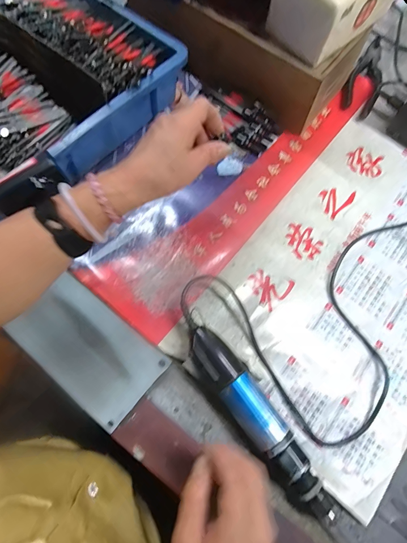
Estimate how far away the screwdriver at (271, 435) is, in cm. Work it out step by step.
Opposite edges: (191, 330), (333, 518)
Real span parallel to the image plane ≈ 24.0 cm
Apparent span = √((333 - 191)² + (518 - 330)²) = 236 px
Focal length ≈ 330 px
Depth = focal length × real span / apparent span = 330 × 24.0 / 236 = 33.6 cm
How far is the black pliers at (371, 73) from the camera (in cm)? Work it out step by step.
Opposite edges: (381, 38), (340, 108)
Real span parallel to the image plane ≈ 12.8 cm
Apparent span = √((381 - 340)² + (108 - 38)²) = 81 px
Depth = focal length × real span / apparent span = 330 × 12.8 / 81 = 52.1 cm
